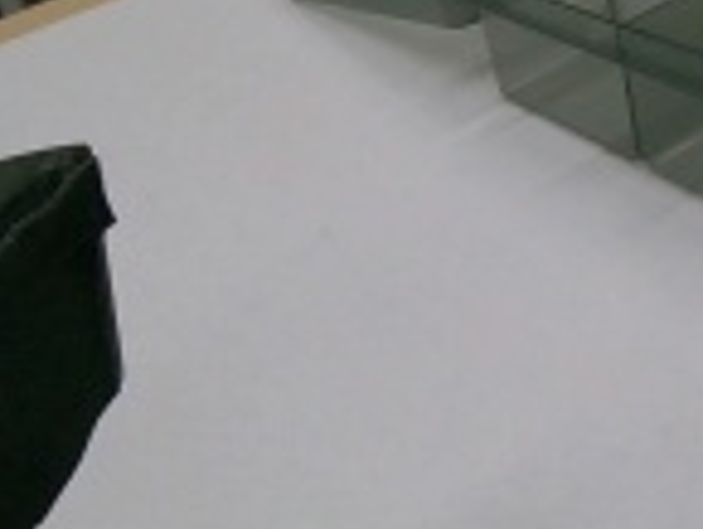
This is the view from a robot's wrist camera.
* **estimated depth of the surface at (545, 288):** 9.1in.
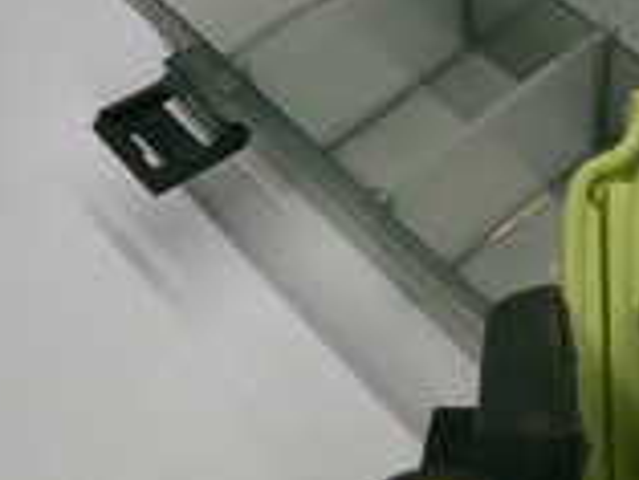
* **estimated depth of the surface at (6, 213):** 9.7in.
